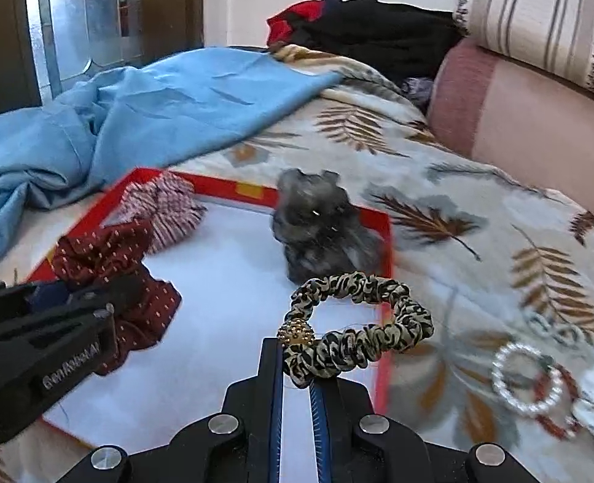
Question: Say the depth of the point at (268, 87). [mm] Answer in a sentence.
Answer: It's about 616 mm away.

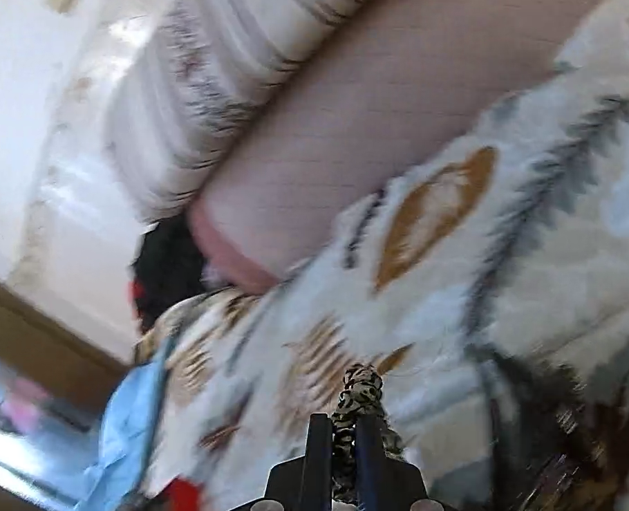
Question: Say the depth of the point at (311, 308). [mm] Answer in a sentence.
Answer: It's about 454 mm away.

